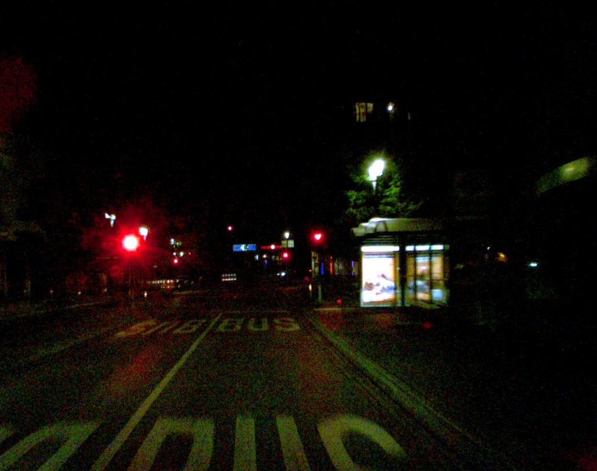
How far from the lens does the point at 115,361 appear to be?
9.62 m

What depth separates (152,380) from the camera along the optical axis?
776 centimetres

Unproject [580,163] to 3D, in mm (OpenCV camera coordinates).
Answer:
(5556, -1383, 11812)

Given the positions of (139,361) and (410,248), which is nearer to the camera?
(139,361)

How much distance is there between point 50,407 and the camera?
20.3 feet

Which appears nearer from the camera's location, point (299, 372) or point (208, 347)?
point (299, 372)

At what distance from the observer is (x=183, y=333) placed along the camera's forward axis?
46.2 ft

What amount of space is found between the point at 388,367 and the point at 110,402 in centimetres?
378

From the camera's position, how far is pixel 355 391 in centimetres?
708

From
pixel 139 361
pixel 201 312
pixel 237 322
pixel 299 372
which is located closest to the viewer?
pixel 299 372

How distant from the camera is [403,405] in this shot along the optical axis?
6.33 metres

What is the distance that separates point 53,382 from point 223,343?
4.46 metres

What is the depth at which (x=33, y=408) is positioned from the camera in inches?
244

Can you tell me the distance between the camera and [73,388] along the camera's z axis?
719 centimetres

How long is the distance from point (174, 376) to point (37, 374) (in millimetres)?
2558

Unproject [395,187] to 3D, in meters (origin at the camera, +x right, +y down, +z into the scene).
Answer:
(3.42, -1.65, 20.63)

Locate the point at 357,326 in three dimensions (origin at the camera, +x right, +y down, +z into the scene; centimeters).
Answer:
(143, 220, 1375)

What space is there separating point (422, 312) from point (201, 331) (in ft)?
22.6

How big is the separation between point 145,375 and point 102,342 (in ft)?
17.2

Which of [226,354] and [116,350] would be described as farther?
[116,350]

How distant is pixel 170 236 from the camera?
52.0 metres

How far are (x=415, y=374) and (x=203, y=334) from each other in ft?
24.0

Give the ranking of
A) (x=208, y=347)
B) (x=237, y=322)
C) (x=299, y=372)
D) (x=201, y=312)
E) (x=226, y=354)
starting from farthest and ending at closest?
(x=201, y=312) → (x=237, y=322) → (x=208, y=347) → (x=226, y=354) → (x=299, y=372)
